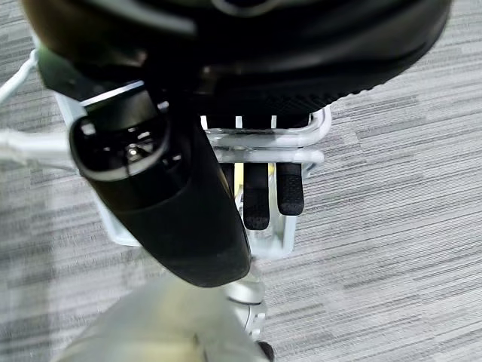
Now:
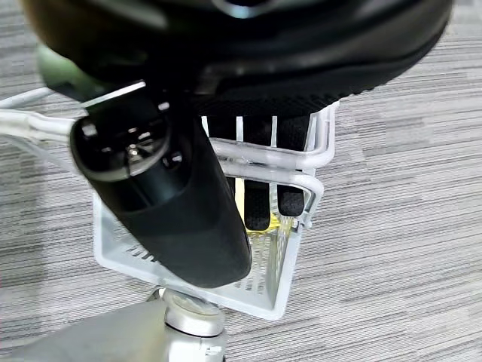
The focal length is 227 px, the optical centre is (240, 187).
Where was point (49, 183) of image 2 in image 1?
[55, 187]
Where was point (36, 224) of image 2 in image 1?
[45, 226]
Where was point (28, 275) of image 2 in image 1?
[38, 274]
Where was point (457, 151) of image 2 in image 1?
[458, 125]
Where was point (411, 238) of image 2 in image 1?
[416, 217]
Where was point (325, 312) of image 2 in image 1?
[329, 299]
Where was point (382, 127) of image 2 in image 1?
[374, 108]
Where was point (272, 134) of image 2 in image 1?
moved
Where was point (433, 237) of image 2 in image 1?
[440, 214]
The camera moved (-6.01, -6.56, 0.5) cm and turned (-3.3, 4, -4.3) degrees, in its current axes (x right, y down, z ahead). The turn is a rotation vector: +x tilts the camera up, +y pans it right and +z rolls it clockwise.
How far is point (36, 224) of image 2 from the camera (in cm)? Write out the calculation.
Match in image 1: (45, 226)
Lens distortion: small
With the camera's turn undone = (45, 226) rotated by (3.3, -4, 4.3) degrees = (15, 199)
Disparity in y = 199 - 224 = -25 px
Pixels from centre = 199 - 187 = 12 px
Depth = (focal length * move down - pixels from centre * move ahead) / disparity = (227 * (-6.56) - 12 * 0.5) / (-25) = (-1489.12 - 6) / (-25) = -1495.12 / (-25) = 59.8 cm
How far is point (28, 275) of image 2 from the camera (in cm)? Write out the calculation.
Match in image 1: (38, 274)
Lens distortion: small
With the camera's turn undone = (38, 274) rotated by (3.3, -4, 4.3) degrees = (6, 248)
Disparity in y = 248 - 275 = -27 px
Pixels from centre = 248 - 187 = 61 px
Depth = (focal length * move down - pixels from centre * move ahead) / disparity = (227 * (-6.56) - 61 * 0.5) / (-27) = (-1489.12 - 30.5) / (-27) = -1519.62 / (-27) = 56.3 cm
